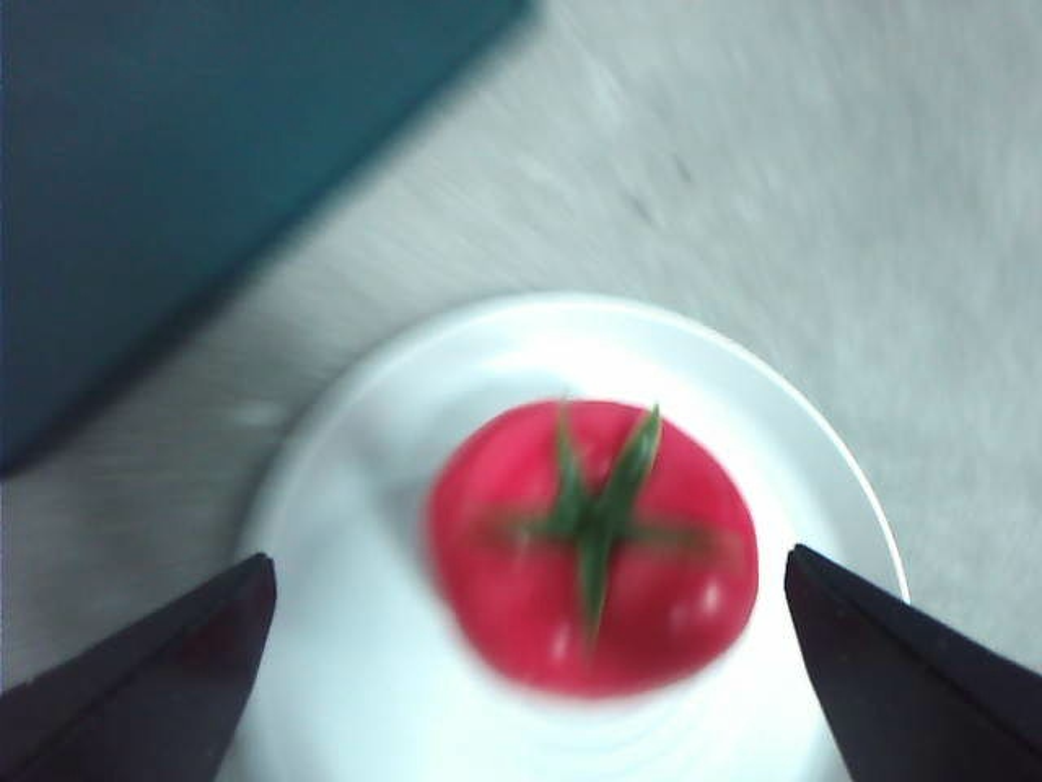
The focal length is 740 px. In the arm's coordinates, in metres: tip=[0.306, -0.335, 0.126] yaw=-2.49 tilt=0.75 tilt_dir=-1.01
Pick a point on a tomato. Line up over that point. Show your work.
Tomato: at (596, 548)
Where the gripper would land: (522, 600)
Offset right in the picture: about 0.016 m
Offset up in the picture: about 0.011 m
Picture right, in the arm's axes = (cos(yaw), sin(yaw)) = (cos(-2.49), sin(-2.49)) = (-0.795, -0.606)
Picture up, in the arm's axes = (-sin(yaw), cos(yaw)) = (0.606, -0.795)
Move = offset right * picture right + offset up * picture up = 0.016 * (-0.795, -0.606) + 0.011 * (0.606, -0.795) = (-0.006, -0.018) m
Goal = tip + move = (0.306, -0.335) + (-0.006, -0.018) = (0.300, -0.353) m
Distance to move = sqrt((-0.006)^2 + (-0.018)^2) = 0.019 m
Lined up to begin with (within 0.02 m)? 0.019 < 0.02, so yes
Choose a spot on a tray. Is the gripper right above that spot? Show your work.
Tray: at (181, 181)
Where the gripper would land: (522, 600)
Offset right in the picture: about -0.109 m
Offset up in the picture: about 0.136 m
Picture right, in the arm's axes = (cos(yaw), sin(yaw)) = (cos(-2.49), sin(-2.49)) = (-0.795, -0.606)
Picture up, in the arm's axes = (-sin(yaw), cos(yaw)) = (0.606, -0.795)
Move = offset right * picture right + offset up * picture up = -0.109 * (-0.795, -0.606) + 0.136 * (0.606, -0.795) = (0.169, -0.042) m
Goal = tip + move = (0.306, -0.335) + (0.169, -0.042) = (0.475, -0.377) m
Distance to move = sqrt(0.169^2 + (-0.042)^2) = 0.174 m
Lined up (within 0.02 m)? 0.174 >= 0.02, so no
